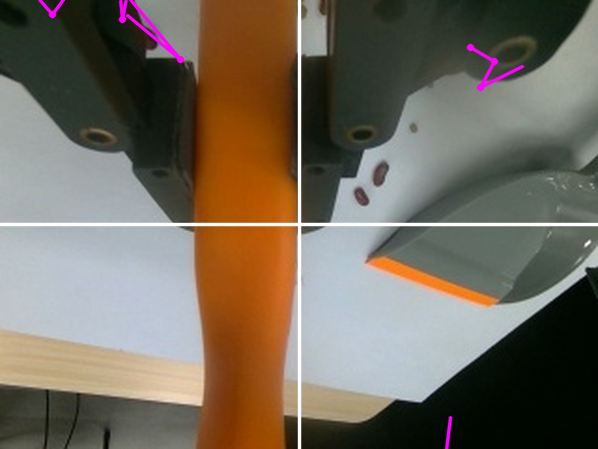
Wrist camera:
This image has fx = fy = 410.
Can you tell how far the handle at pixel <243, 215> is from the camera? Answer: 8.1 centimeters
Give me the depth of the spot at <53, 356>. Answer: 34.6 centimeters
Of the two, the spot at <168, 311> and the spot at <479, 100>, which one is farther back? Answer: the spot at <168, 311>
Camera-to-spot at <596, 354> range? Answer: 68.2 centimeters
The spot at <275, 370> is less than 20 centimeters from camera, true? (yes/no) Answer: yes
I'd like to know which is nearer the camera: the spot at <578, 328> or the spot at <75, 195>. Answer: the spot at <75, 195>
